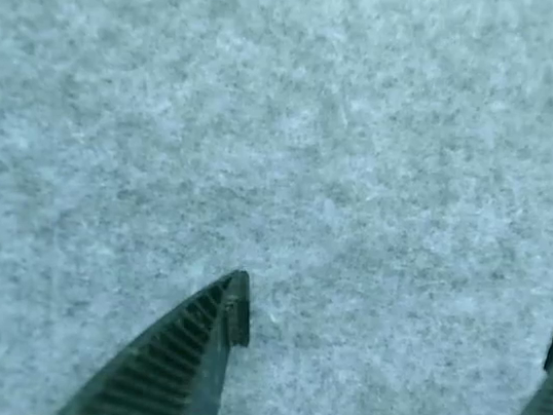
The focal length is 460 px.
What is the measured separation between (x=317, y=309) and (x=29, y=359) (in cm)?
7.1

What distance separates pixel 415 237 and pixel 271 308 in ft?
0.144

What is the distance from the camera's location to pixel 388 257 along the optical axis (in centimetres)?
12.6

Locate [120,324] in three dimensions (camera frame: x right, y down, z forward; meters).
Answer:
(-0.038, 0.029, 0.116)

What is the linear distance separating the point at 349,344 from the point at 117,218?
69mm

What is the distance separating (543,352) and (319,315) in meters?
0.066

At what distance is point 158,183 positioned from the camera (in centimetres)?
11.8

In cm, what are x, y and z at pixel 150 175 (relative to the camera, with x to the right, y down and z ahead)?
(-3.2, -0.8, 11.7)

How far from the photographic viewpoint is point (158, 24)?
118mm

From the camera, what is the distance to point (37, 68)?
0.373ft

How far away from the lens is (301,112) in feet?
0.404

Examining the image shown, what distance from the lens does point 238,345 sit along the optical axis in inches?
4.73

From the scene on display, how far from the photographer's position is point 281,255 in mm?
122

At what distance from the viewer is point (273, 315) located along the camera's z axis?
0.399 ft

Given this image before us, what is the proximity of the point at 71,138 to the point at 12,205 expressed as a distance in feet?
0.069

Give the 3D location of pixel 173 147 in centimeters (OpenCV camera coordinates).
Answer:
(-2.6, -1.5, 11.8)

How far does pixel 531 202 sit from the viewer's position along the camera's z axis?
0.132 m
